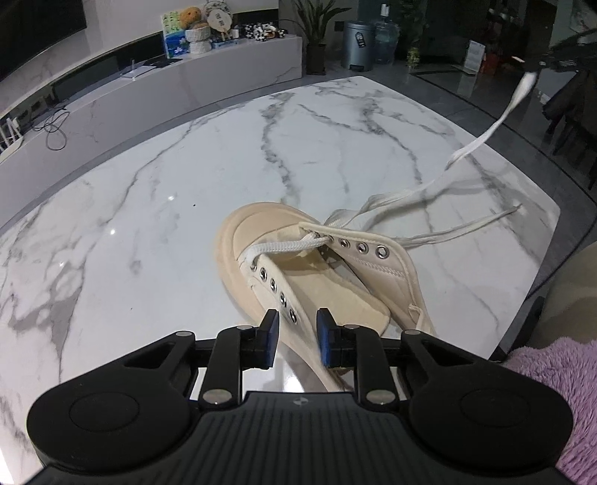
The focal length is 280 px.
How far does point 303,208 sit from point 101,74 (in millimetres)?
1669

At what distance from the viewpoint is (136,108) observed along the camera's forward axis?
44.12 inches

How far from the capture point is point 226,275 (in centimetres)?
22.6

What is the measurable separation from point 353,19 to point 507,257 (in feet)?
7.83

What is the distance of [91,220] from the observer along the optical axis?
1.057ft

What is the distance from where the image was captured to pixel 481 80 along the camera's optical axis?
2195 millimetres

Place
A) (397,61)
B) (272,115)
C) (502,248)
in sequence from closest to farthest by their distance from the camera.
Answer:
(502,248), (272,115), (397,61)

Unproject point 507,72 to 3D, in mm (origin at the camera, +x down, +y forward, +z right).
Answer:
(-2680, 2654, 3162)

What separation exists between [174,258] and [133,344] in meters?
0.10

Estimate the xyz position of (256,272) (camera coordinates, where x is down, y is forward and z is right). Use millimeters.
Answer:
(17, 196, -30)

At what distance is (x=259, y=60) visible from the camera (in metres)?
1.37

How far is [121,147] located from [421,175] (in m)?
1.44

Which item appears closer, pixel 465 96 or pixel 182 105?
pixel 182 105

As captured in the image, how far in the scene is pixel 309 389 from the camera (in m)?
0.21

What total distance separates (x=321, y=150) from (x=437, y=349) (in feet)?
1.22

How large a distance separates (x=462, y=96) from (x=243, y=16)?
1.74 meters

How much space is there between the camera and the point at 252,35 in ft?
4.39

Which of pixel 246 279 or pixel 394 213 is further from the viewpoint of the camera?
pixel 394 213

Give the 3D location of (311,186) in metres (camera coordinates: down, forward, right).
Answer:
(-0.080, 0.354, 0.016)

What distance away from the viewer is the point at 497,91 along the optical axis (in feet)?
6.62

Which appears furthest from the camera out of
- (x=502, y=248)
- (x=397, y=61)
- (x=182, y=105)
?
(x=397, y=61)

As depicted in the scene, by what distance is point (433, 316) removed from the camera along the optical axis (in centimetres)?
24.9
